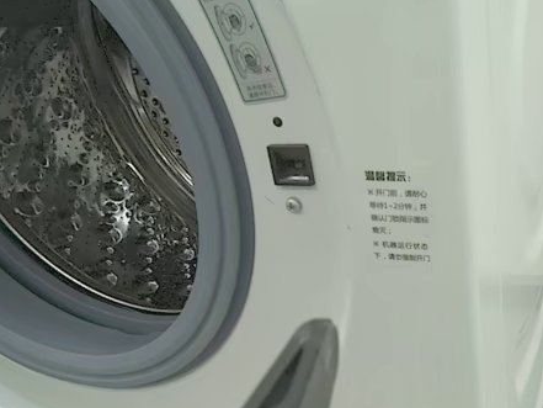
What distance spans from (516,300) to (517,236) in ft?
0.130

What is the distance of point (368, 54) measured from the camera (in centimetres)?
24.7

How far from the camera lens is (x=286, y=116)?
0.974 ft

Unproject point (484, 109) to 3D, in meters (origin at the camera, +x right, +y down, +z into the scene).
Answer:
(0.090, -0.042, 0.256)

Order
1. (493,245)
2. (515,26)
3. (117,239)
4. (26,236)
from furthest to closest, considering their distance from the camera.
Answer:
(117,239) > (26,236) > (515,26) > (493,245)

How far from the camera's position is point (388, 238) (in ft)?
0.904

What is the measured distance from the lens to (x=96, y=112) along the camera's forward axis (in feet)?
2.239

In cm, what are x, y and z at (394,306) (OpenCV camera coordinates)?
(5.8, 4.9, 28.9)

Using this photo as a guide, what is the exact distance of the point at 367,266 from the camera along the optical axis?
0.941 feet

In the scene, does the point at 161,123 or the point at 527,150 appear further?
the point at 161,123

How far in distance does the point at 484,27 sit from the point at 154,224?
458mm

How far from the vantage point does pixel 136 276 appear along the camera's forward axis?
1.891ft

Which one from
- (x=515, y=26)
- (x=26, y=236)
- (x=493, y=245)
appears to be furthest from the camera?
(x=26, y=236)

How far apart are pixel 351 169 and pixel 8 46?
425 mm

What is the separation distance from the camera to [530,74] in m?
0.364

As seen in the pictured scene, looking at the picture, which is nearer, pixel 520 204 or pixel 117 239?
pixel 520 204

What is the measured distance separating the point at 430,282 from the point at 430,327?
2.5cm

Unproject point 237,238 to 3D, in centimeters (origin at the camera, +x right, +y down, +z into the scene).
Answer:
(-1.8, 1.9, 33.7)

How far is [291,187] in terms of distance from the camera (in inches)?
12.29

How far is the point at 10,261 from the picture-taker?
0.535 meters

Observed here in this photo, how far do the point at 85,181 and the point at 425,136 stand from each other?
1.504 feet

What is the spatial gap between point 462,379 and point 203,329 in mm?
160

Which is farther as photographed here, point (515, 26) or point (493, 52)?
point (515, 26)
